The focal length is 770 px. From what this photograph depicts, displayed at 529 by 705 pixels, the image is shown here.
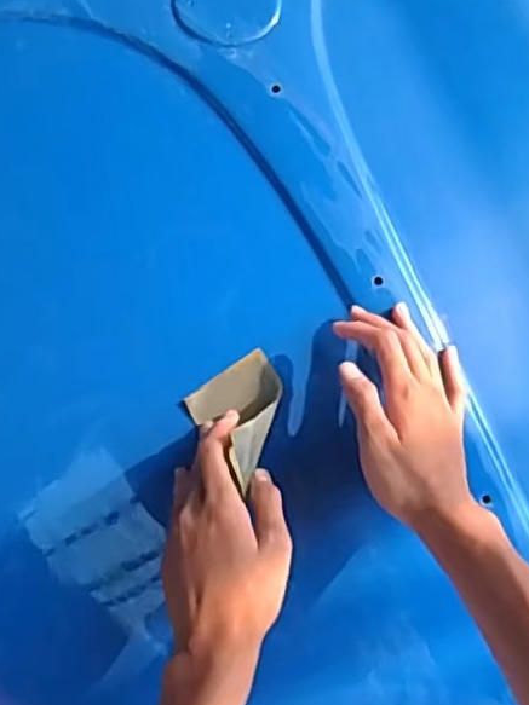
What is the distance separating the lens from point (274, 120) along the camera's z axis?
614 mm

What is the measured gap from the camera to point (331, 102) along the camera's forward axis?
623 millimetres

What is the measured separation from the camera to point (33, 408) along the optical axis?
0.60 m

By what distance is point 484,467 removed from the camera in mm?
590

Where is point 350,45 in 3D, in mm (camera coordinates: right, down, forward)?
(74, -266, 636)

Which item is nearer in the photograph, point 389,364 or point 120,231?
point 389,364

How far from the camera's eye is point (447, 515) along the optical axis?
475 mm

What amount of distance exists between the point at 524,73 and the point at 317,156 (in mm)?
221

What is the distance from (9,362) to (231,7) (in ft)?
1.14

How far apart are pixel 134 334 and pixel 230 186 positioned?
0.14 meters

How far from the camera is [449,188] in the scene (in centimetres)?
61.5

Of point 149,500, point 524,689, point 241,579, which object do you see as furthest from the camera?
point 149,500

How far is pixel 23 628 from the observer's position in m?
0.60

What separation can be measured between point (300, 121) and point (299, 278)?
134 millimetres

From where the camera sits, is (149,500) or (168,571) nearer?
(168,571)

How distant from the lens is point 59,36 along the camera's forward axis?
2.069ft

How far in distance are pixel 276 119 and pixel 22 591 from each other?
16.20 inches

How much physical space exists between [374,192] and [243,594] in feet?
1.05

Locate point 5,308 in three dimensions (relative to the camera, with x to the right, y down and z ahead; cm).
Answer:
(-20.2, -3.5, 61.1)

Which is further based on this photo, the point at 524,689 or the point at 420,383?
the point at 420,383

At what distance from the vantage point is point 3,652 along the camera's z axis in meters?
0.59

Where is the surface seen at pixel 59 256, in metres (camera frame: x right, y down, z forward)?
(-0.160, -0.076, 0.607)

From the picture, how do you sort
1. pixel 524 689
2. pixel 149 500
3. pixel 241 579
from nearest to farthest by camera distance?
pixel 524 689
pixel 241 579
pixel 149 500
